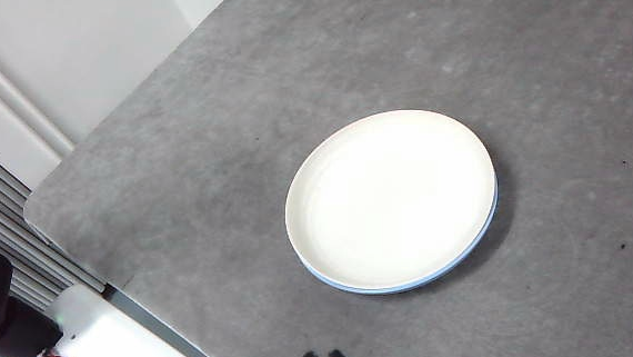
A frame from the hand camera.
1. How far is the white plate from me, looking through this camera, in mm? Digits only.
492
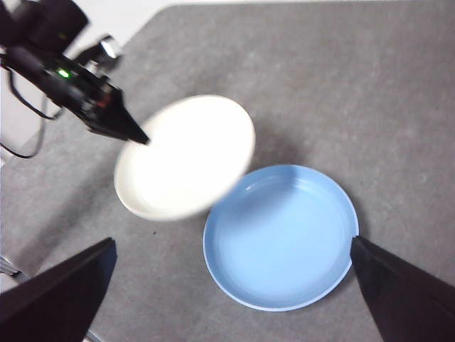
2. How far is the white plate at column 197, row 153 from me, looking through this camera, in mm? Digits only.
442
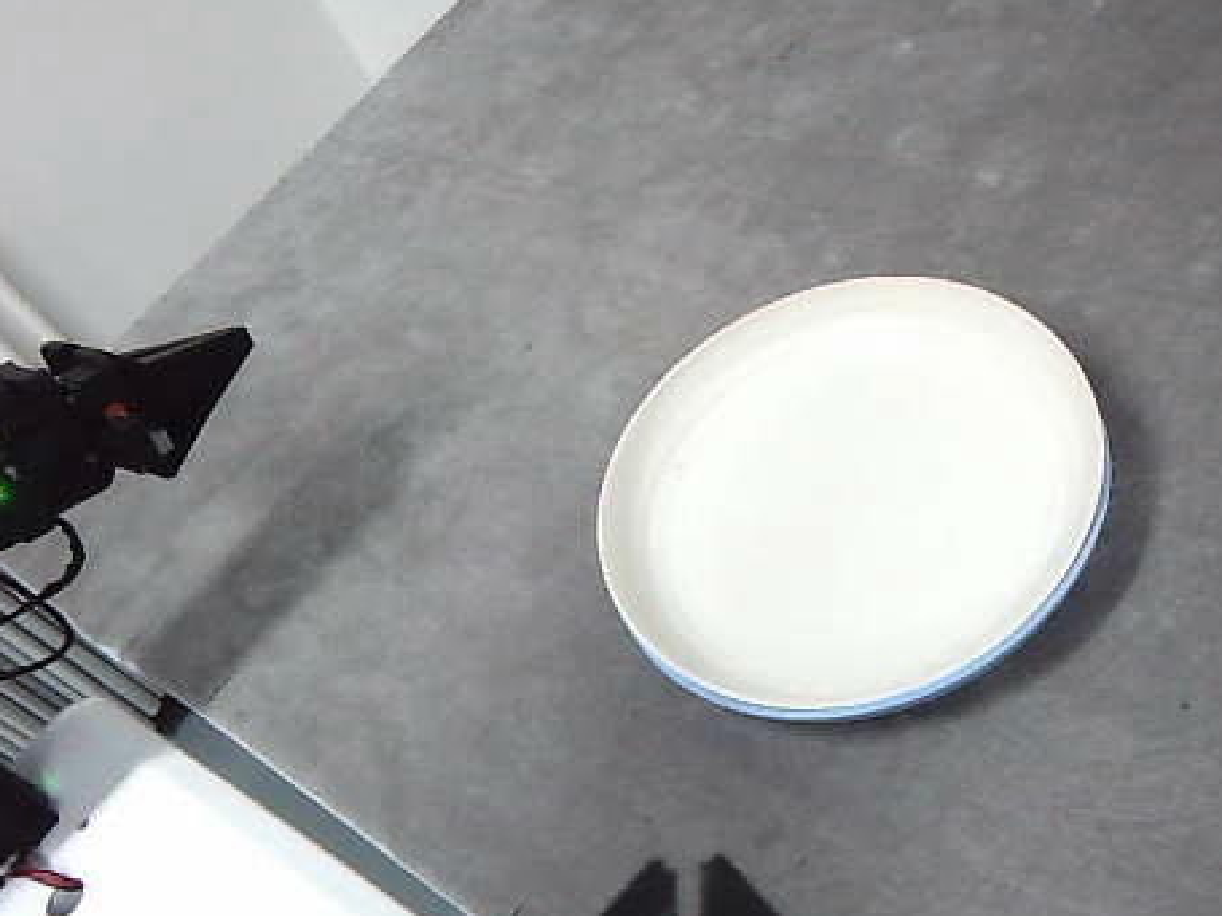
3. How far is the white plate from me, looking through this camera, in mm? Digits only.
491
